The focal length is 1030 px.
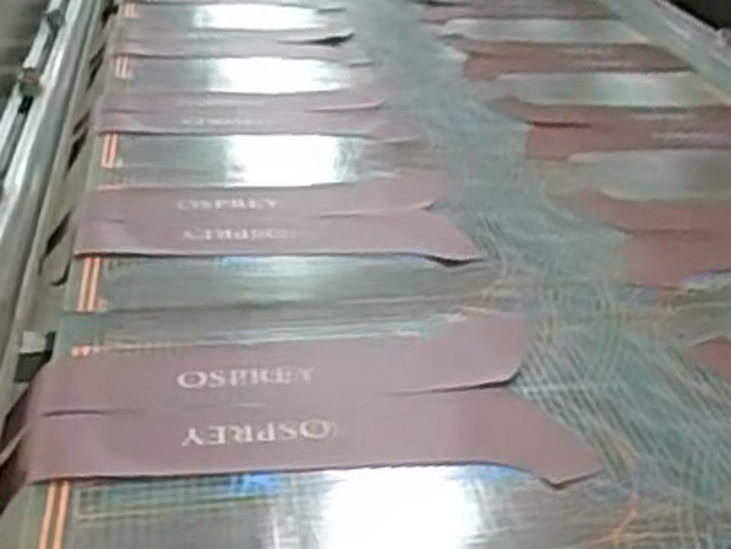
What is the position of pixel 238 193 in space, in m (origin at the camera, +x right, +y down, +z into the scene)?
(-0.155, -0.098, 1.254)

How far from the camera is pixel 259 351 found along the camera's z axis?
957 mm

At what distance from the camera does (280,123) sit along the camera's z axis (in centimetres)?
150.6

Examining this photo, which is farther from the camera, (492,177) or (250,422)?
(492,177)

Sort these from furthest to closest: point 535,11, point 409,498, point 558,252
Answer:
point 535,11 > point 558,252 > point 409,498

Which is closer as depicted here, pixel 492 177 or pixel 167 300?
pixel 167 300

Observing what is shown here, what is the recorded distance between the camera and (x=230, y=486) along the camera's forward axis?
0.798 m

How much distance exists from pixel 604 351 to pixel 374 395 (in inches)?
9.14

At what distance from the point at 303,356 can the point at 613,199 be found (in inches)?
19.17

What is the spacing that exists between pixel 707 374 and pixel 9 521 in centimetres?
61.2

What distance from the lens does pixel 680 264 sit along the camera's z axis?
3.553ft

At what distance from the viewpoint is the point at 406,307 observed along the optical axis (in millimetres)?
1037

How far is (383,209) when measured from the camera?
1.194 m

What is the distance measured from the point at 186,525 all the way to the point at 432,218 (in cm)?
52.4

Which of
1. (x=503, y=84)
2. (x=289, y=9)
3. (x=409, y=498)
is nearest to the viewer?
(x=409, y=498)

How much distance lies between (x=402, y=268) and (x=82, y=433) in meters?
0.389

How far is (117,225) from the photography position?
1.173m

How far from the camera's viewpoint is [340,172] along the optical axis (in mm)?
1308

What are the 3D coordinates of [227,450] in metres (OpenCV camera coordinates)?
(-0.111, 0.141, 0.829)

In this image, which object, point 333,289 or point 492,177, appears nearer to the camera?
point 333,289

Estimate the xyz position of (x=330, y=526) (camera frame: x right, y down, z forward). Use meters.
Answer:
(-0.026, 0.186, 0.757)

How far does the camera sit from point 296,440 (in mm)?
850

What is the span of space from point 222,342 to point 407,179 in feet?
1.243
